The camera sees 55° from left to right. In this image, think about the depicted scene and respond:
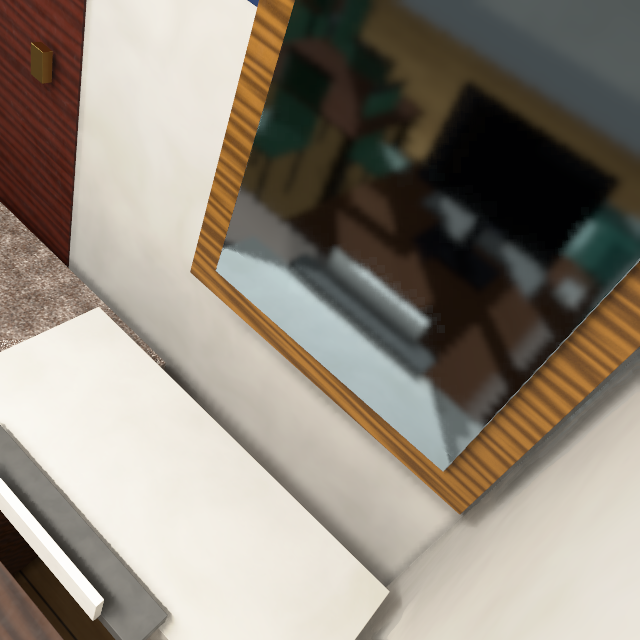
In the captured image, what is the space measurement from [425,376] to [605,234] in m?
0.512

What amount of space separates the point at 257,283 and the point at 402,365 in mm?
449

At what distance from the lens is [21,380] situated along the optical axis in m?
1.655

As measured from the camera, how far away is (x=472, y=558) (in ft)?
4.169

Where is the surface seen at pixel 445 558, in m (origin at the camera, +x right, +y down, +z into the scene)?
(0.326, 0.620, 1.585)

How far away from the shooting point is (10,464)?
145.3 centimetres

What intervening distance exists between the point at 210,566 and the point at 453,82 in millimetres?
1208

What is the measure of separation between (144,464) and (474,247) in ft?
3.344

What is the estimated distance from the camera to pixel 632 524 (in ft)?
2.126

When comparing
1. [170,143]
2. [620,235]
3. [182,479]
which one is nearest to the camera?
[620,235]

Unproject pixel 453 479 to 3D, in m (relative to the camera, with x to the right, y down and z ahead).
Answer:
(0.325, 0.389, 1.487)

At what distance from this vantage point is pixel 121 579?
136.3 cm

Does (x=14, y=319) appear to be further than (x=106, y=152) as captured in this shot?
No

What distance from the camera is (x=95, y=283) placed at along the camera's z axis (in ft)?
8.921

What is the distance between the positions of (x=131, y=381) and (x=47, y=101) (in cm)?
127.5

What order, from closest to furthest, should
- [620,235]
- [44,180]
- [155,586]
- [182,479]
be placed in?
[620,235]
[155,586]
[182,479]
[44,180]

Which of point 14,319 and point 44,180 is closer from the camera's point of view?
point 14,319

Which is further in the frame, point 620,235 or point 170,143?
point 170,143

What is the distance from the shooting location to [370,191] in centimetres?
126.4

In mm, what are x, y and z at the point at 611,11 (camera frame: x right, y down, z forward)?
(422, -446, 883)

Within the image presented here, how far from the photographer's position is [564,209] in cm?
103.9

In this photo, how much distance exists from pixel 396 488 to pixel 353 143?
4.100ft

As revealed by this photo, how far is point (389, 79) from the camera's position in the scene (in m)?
1.136
